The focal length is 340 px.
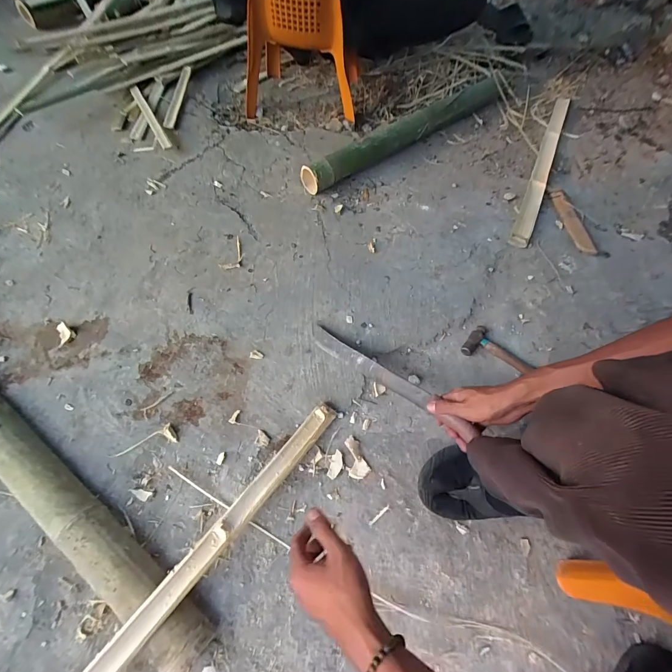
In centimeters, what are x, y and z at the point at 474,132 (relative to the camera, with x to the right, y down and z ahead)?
(47.4, -69.6, 116.0)

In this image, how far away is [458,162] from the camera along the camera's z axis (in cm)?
106.1

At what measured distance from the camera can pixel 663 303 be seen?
2.736ft

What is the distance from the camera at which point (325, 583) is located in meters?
0.349

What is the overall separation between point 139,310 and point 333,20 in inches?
36.48

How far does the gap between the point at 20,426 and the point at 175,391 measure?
262mm

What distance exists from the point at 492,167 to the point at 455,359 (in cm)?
70.6

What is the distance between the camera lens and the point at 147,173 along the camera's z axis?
966 millimetres

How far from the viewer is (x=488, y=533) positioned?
1.894ft

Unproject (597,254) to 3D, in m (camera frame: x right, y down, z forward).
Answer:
(0.692, -0.217, 0.898)

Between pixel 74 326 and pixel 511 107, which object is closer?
pixel 74 326

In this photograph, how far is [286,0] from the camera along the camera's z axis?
92.3cm

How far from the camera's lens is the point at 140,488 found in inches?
23.05

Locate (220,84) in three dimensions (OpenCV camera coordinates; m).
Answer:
(-0.425, -0.925, 1.244)

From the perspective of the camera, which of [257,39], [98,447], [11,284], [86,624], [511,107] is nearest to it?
[86,624]

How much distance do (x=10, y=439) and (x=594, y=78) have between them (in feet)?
6.988

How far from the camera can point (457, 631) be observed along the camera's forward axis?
1.682 ft

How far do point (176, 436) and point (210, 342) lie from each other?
0.199 m

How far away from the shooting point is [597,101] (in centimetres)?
127.5

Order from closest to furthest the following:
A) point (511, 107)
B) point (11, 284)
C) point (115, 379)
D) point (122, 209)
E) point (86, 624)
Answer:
1. point (86, 624)
2. point (115, 379)
3. point (11, 284)
4. point (122, 209)
5. point (511, 107)

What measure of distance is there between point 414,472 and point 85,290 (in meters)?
0.807

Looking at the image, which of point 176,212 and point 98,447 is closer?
point 98,447

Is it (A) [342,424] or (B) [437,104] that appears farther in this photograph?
(B) [437,104]
